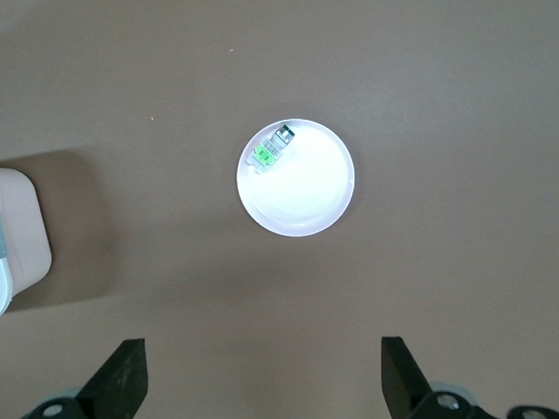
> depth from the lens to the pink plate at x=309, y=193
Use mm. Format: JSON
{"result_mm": 642}
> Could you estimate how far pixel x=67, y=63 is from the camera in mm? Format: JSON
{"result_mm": 646}
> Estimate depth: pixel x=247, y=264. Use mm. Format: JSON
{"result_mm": 669}
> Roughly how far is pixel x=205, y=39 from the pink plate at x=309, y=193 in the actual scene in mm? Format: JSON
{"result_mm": 293}
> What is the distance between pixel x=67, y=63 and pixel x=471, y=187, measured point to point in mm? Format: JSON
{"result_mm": 678}
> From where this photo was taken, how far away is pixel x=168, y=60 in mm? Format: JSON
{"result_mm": 632}
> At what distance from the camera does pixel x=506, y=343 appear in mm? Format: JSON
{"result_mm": 651}
